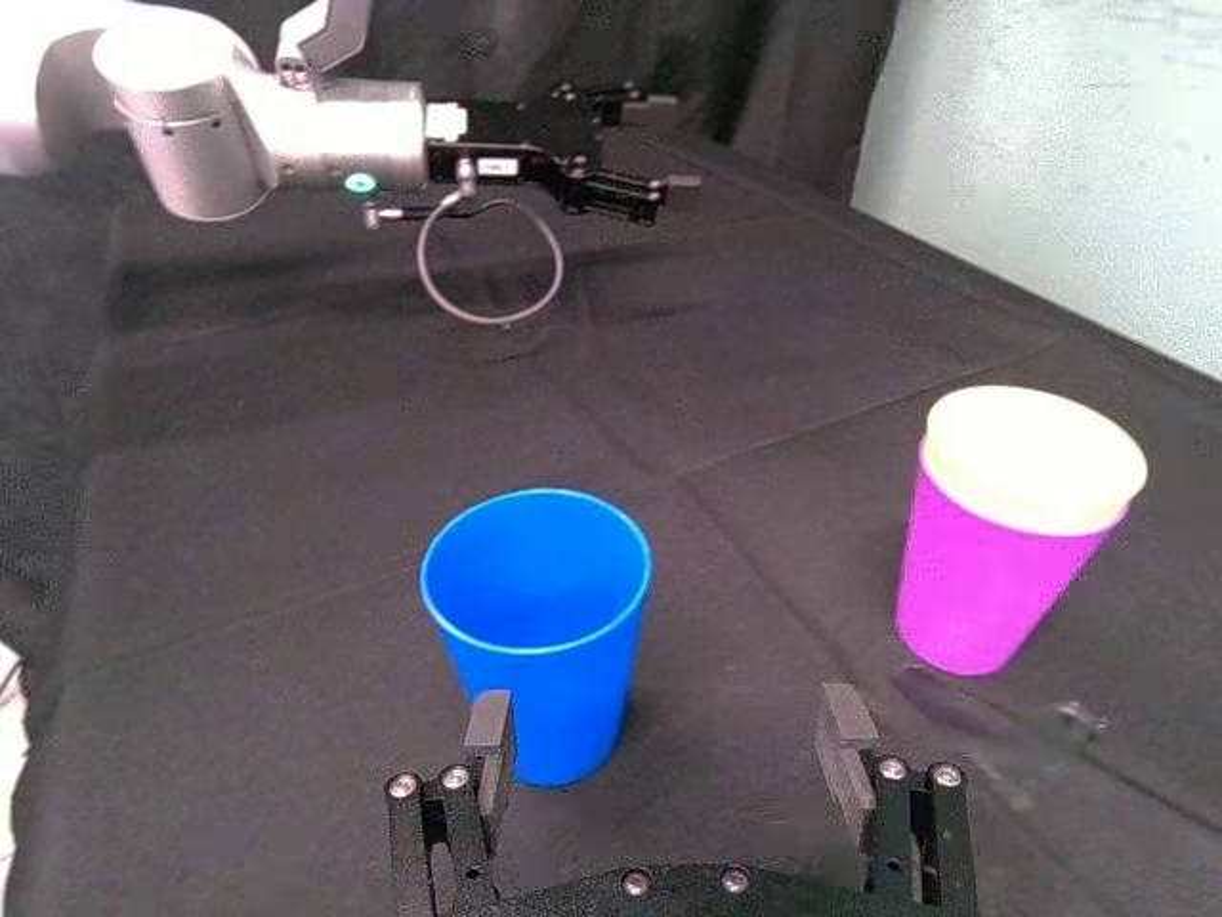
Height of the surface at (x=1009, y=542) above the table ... 76 mm
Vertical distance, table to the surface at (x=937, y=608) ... 32 mm
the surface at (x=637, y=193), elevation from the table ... 98 mm
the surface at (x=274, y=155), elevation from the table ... 120 mm
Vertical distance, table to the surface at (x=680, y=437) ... 0 mm
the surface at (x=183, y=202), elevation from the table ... 99 mm
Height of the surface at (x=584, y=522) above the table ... 73 mm
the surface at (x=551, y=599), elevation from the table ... 39 mm
